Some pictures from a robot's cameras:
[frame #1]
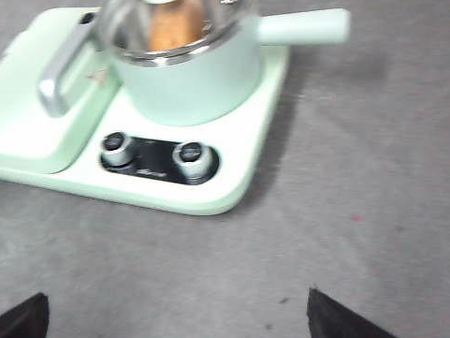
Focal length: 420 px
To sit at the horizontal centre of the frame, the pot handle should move left.
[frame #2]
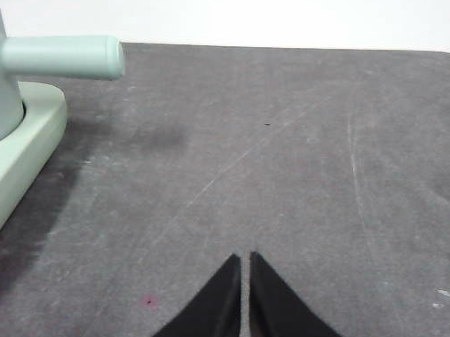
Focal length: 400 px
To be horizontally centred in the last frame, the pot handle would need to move right.
